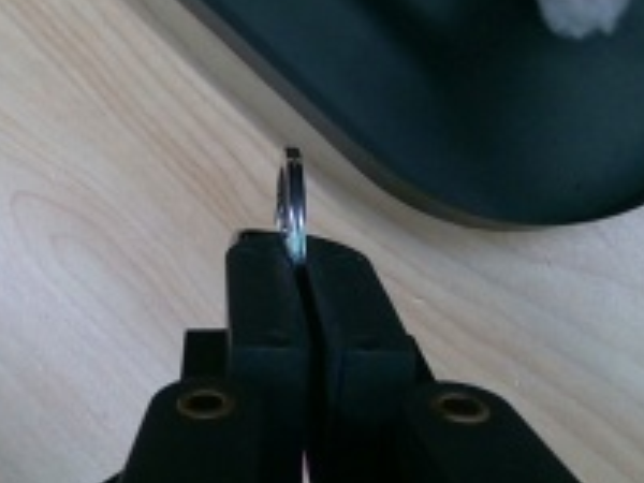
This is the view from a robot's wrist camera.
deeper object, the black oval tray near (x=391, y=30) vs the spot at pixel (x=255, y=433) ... black oval tray near (x=391, y=30)
